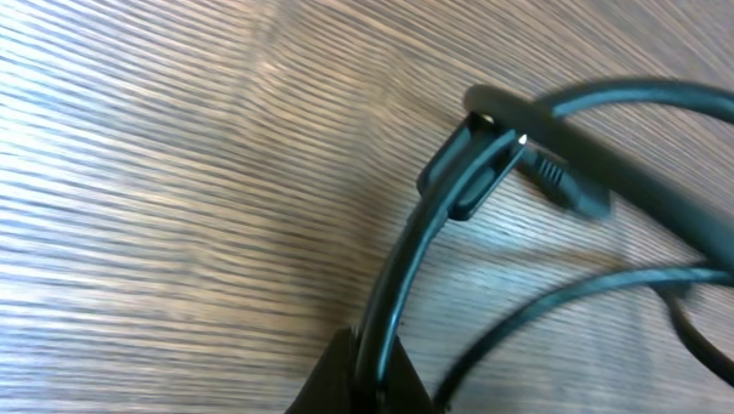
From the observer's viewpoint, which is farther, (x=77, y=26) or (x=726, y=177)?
(x=726, y=177)

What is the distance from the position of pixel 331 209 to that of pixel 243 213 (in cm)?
2.6

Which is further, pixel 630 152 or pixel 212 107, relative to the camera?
pixel 630 152

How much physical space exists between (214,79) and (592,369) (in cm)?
19.6

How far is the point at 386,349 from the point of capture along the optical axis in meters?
0.07

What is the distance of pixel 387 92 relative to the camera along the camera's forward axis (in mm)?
121

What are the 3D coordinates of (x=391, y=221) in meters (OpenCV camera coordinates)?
(0.008, 0.005, 0.127)

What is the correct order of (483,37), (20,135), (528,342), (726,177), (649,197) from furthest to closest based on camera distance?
(726,177)
(528,342)
(483,37)
(20,135)
(649,197)

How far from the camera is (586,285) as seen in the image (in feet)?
0.56

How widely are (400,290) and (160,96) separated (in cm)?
7.5

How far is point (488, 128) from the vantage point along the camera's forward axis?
86 millimetres

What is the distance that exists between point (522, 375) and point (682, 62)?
16.0 cm

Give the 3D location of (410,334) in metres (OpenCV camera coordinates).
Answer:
(0.015, 0.044, 0.135)

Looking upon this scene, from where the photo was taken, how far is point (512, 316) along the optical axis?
0.15 metres

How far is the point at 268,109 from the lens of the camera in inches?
4.24

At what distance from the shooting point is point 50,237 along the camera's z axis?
91mm

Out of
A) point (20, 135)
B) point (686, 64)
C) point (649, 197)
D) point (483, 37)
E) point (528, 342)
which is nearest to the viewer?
point (649, 197)

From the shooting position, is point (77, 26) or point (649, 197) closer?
point (649, 197)

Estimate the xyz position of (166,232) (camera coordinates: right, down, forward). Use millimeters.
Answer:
(-52, 7, 101)

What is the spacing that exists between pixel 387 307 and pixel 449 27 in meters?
0.10

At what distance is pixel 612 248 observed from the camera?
17.5cm

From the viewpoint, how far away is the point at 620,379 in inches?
7.47

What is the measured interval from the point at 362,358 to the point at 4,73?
0.10 meters
